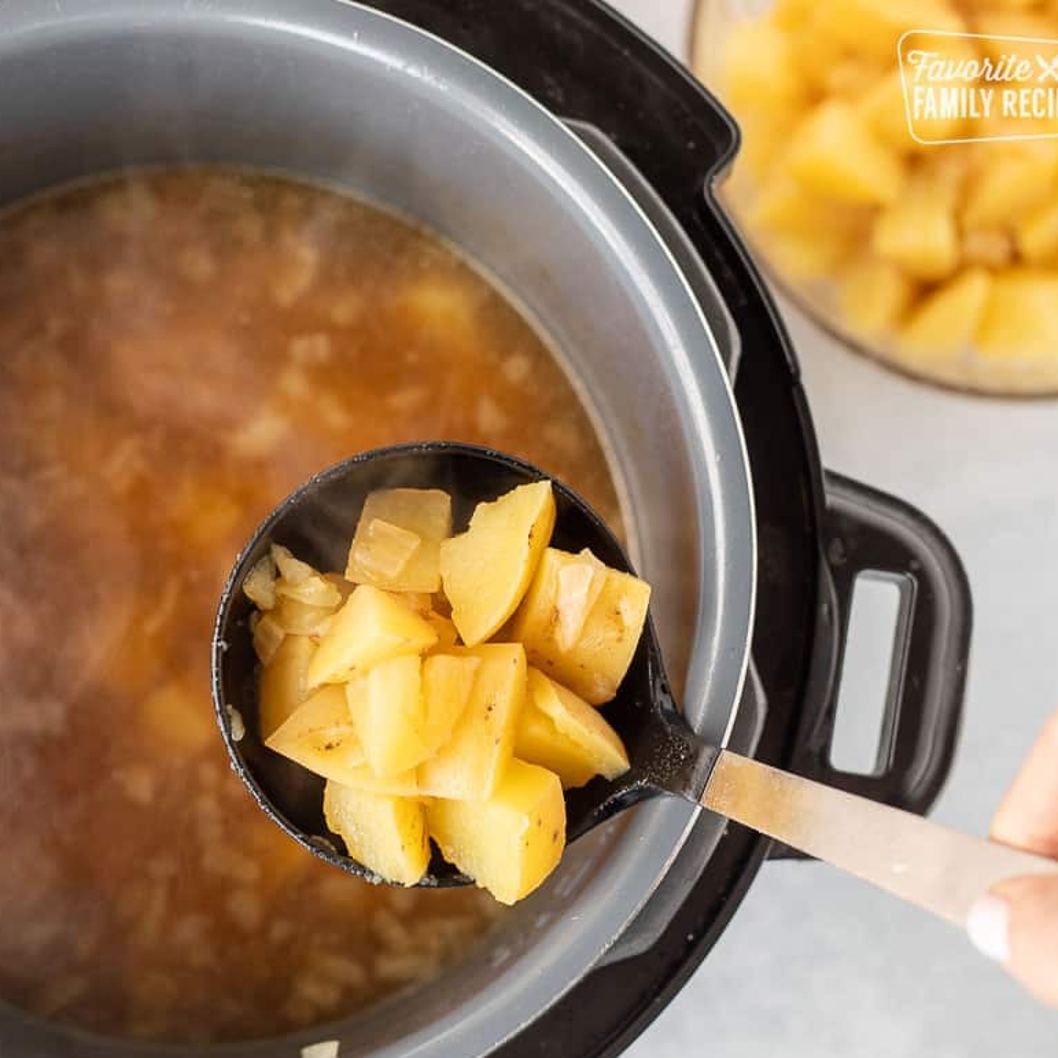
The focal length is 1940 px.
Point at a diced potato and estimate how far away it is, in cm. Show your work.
Position in the image: (496, 559)
Opposite edges: (457, 630), (539, 480)
Size in the image = √((539 − 457)² + (630 − 480)²) = 171 px
Actual size ≈ 3.6 cm
Depth = focal length × actual size ÷ size in the image = 1940 × 3.6 ÷ 171 = 40.8 cm
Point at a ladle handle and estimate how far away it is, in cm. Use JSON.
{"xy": [866, 839], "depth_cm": 36.9}
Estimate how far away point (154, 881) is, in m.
0.497
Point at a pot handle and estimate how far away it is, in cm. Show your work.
Position in the image: (915, 647)
Opposite edges: (883, 493), (896, 806)
Size in the image = √((896 − 883)² + (806 − 493)²) = 313 px
Actual size ≈ 7.5 cm
Depth = focal length × actual size ÷ size in the image = 1940 × 7.5 ÷ 313 = 46.5 cm
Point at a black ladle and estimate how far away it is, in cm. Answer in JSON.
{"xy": [633, 707], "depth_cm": 41.9}
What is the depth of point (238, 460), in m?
0.509
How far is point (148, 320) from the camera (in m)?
0.514
